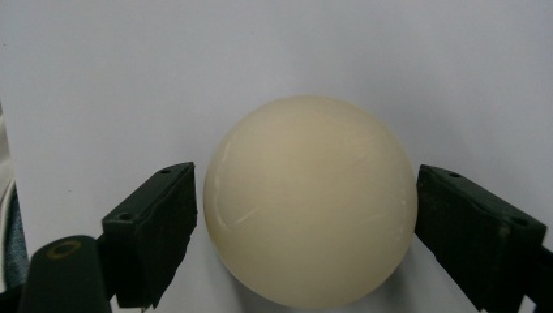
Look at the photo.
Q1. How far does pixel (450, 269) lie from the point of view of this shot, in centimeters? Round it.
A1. 8

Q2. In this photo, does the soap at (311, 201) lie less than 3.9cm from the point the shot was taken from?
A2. nope

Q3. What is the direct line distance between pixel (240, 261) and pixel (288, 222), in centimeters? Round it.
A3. 2

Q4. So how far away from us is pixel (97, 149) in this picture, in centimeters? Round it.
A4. 12

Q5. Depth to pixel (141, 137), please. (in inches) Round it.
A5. 5

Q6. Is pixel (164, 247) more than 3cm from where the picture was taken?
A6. yep

